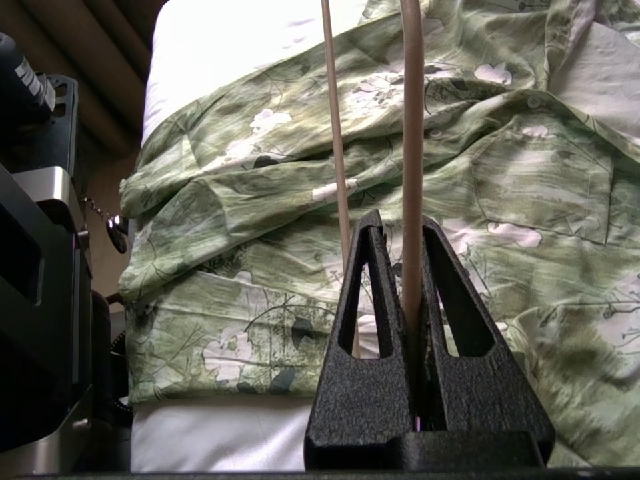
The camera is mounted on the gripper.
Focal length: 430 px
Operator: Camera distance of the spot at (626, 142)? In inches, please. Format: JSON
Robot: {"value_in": 13.3}
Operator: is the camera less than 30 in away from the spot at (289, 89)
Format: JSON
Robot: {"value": true}
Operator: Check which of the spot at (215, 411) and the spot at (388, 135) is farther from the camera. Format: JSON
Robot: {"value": "spot at (388, 135)"}
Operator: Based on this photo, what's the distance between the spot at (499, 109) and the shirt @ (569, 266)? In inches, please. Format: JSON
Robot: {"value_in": 6.7}
